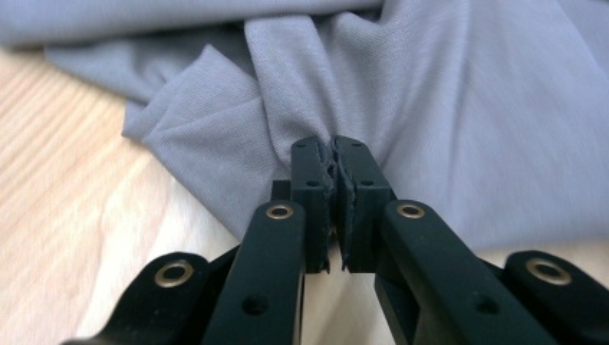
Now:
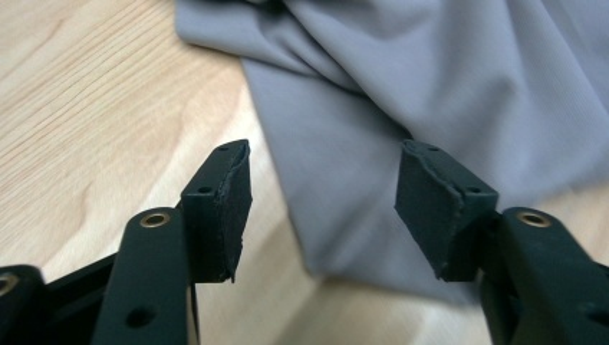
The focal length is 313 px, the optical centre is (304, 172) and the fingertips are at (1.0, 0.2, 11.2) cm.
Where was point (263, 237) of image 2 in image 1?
out of view
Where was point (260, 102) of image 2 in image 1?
[185, 183]
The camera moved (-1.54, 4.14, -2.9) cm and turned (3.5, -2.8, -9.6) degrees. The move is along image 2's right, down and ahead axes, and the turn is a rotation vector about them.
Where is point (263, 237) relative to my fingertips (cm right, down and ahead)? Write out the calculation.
In image 1: out of view, so can't triangulate
Estimated depth ≈ 12.6 cm
Right of the camera = (x − centre x) × depth ÷ focal length = (263 − 304) × 12.6 ÷ 313 = -1.7 cm
Down from the camera = (y − centre y) × depth ÷ focal length = (237 − 172) × 12.6 ÷ 313 = 2.6 cm
From the fingertips = (right, down, depth) − fingertips = (-1.7, 2.6, 12.6) − (1.0, 0.2, 11.2) = (-2.7, 2.4, 1.4) cm
Is that point where the fingertips would close? no
